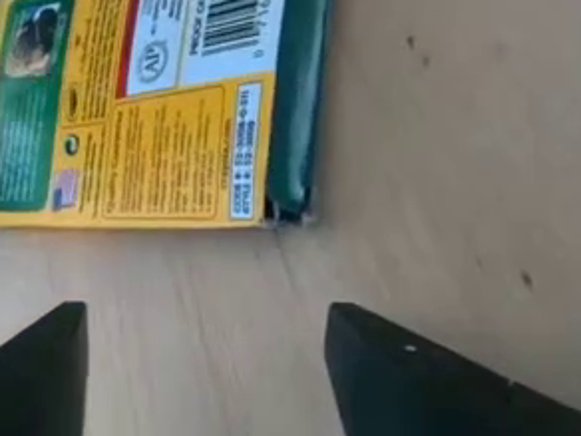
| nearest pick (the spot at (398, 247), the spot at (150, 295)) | spot at (398, 247) |
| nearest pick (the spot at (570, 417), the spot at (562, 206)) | spot at (570, 417) |
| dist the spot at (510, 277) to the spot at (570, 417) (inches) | 1.4 |
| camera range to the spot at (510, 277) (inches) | 4.3 |
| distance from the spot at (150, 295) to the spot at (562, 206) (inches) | 3.3 |
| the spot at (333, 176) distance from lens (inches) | 5.1 |
